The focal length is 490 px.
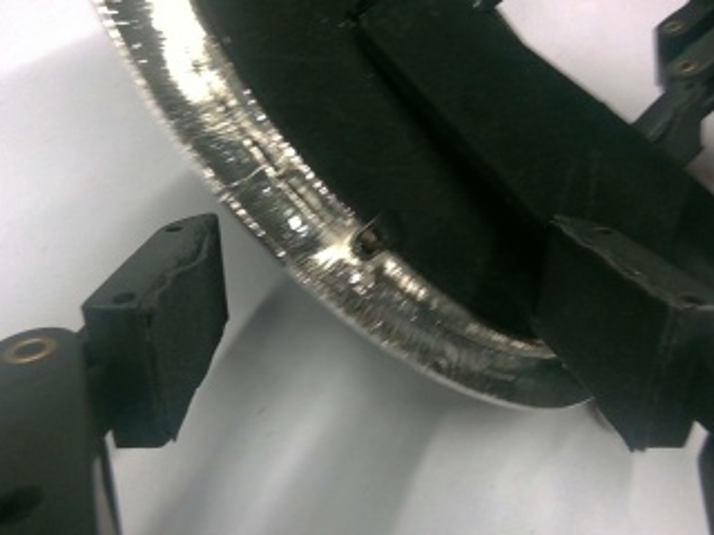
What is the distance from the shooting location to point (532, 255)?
0.102m

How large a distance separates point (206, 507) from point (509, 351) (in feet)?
0.225

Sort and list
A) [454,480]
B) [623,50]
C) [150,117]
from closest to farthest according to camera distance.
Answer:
[454,480]
[150,117]
[623,50]

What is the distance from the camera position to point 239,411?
0.352 ft

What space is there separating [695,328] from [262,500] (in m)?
0.083

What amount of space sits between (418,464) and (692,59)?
14.6 cm

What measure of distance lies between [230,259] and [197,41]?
0.058 meters

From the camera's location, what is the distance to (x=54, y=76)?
146 millimetres

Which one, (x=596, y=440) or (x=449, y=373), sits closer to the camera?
(x=449, y=373)

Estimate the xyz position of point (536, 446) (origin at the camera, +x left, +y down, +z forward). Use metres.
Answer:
(-0.045, 0.045, 0.123)

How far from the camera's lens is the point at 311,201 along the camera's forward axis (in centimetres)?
8.7

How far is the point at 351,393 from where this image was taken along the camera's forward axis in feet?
0.383

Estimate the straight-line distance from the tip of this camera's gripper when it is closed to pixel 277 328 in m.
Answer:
0.033

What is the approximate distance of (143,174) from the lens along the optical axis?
135 mm

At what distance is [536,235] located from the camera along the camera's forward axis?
0.328 ft

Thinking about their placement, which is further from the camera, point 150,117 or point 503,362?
point 150,117

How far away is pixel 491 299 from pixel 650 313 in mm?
31

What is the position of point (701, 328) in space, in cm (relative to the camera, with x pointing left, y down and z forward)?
(-5.0, 0.9, 7.0)

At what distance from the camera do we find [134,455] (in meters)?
0.096

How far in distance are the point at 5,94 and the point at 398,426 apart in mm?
144

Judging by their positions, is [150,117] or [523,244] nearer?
[523,244]

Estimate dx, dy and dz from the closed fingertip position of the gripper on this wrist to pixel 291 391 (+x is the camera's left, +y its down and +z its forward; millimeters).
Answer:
(19, 34, 5)

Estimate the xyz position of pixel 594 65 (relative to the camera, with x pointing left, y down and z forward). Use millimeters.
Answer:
(-126, -107, 256)

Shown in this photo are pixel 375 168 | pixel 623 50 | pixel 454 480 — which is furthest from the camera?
pixel 623 50

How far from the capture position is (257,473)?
101 millimetres

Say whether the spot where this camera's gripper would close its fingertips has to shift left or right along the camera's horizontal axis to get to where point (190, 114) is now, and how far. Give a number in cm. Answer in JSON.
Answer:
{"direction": "left", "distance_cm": 3.2}

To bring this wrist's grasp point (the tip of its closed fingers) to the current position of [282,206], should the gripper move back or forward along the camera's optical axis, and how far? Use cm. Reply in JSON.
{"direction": "back", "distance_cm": 2.2}
